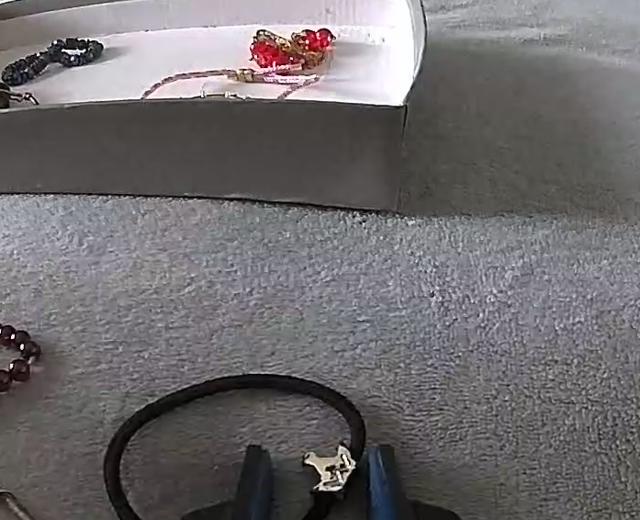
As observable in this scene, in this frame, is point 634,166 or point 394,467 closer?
point 394,467

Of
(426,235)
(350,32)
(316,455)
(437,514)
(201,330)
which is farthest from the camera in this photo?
(350,32)

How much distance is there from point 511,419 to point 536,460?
12 millimetres

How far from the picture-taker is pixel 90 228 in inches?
6.94

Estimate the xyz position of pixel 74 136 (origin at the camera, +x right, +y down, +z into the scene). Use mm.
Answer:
(-80, -42, 171)

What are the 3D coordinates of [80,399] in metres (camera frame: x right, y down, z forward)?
(-0.059, 0.033, 0.126)

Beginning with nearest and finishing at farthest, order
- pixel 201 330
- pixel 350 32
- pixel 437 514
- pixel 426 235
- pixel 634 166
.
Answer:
pixel 437 514, pixel 201 330, pixel 426 235, pixel 634 166, pixel 350 32

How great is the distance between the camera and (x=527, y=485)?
109 mm

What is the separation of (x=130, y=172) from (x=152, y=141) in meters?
0.016

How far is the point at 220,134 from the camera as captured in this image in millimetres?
166

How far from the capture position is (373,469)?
0.105 m

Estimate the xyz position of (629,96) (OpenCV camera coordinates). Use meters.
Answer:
(0.171, -0.096, 0.274)

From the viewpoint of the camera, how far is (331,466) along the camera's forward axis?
0.111 meters

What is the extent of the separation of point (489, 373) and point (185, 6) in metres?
0.291

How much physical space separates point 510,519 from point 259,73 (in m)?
0.216

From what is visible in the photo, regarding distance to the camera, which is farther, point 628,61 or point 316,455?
point 628,61

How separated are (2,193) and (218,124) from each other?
0.320 feet

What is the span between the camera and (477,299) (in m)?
0.151

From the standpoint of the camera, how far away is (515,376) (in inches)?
5.17

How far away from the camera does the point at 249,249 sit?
0.547ft

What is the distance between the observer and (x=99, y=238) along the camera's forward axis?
0.564 ft

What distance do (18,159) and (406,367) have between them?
150mm

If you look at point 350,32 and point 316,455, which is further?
point 350,32
